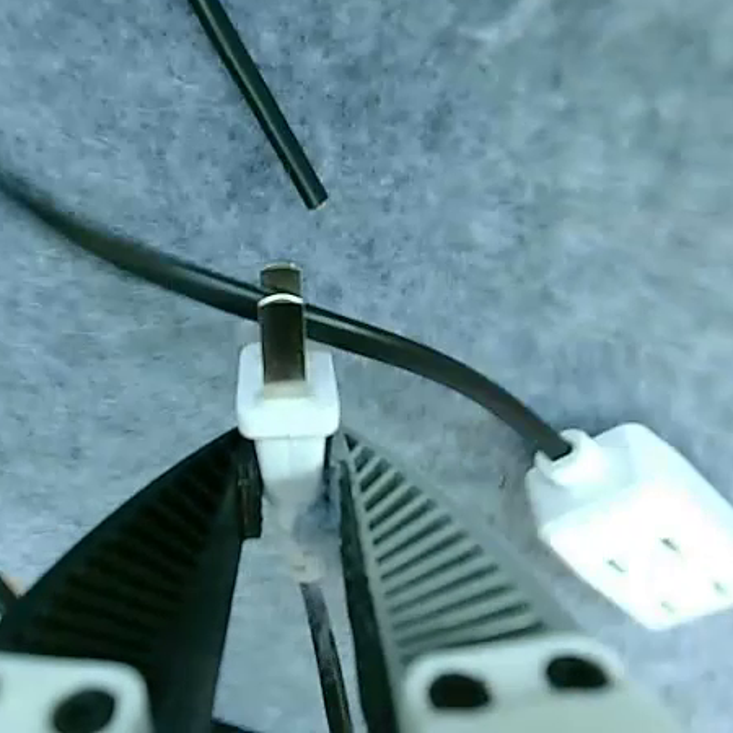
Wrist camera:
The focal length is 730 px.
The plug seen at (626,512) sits 157mm from the camera.
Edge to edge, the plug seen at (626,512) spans 35mm.
